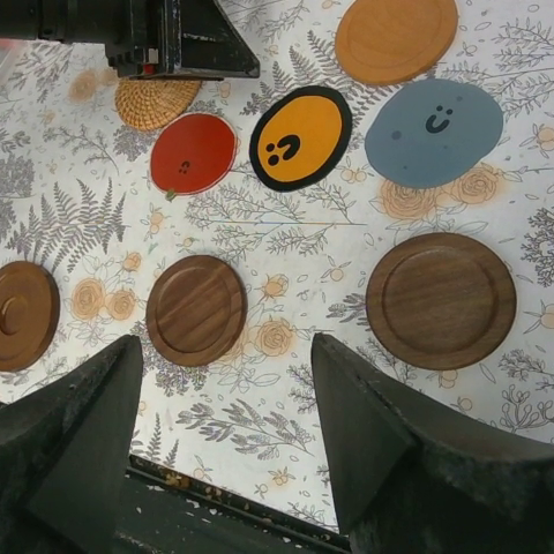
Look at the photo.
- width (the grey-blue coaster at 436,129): 0.086 meters
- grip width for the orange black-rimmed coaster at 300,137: 0.090 meters
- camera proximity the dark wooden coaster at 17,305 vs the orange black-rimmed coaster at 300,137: The orange black-rimmed coaster
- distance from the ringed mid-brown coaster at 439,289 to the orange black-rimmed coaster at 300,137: 0.161 meters
